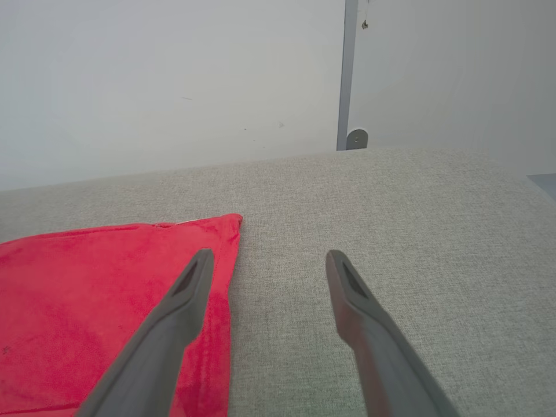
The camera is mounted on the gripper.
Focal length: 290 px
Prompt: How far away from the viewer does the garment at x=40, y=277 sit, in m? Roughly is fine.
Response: about 0.22 m

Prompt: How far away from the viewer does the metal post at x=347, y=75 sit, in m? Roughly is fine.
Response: about 0.49 m

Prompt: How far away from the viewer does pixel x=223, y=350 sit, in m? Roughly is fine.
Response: about 0.16 m

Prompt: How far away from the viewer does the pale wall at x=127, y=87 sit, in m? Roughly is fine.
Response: about 0.46 m

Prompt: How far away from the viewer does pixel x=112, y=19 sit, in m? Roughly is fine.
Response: about 0.40 m

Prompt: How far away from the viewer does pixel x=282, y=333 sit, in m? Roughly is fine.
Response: about 0.17 m

